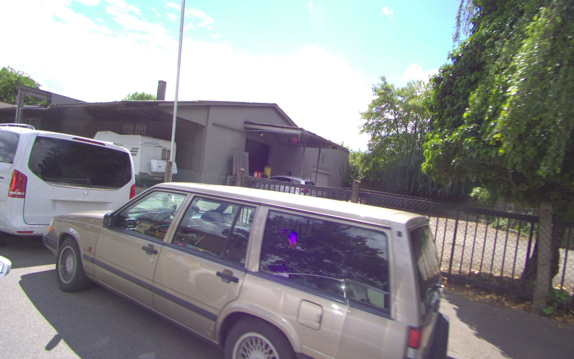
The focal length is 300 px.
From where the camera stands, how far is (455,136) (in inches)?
176

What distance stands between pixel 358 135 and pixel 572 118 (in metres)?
35.3

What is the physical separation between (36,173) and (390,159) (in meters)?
30.9

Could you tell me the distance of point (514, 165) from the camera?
12.5 feet

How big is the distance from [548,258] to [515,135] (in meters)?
2.25

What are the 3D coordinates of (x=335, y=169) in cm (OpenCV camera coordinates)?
(535, -199, 3358)

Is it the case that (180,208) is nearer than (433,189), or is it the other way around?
(180,208)

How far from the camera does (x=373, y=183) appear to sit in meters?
35.8

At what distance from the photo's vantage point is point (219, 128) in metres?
18.0

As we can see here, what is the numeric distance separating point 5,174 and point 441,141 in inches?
260

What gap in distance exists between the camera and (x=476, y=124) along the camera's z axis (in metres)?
4.40

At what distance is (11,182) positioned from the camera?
415 centimetres

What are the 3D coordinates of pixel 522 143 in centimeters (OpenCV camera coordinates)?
(291, -53, 366)

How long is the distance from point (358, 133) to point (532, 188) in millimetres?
33844

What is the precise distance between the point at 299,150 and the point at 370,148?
14.1 m

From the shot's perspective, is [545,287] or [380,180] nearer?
[545,287]

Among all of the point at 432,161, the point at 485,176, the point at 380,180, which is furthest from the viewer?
the point at 380,180

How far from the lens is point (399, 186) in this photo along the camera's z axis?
1119 inches

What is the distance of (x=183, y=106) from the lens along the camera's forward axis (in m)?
15.9

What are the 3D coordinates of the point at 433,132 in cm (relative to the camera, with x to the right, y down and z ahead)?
(283, -102, 573)

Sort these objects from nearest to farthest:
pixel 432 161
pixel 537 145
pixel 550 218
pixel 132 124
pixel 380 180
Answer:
pixel 537 145
pixel 550 218
pixel 432 161
pixel 132 124
pixel 380 180

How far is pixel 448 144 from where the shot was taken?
4.74 meters

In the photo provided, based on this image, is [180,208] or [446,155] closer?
[180,208]
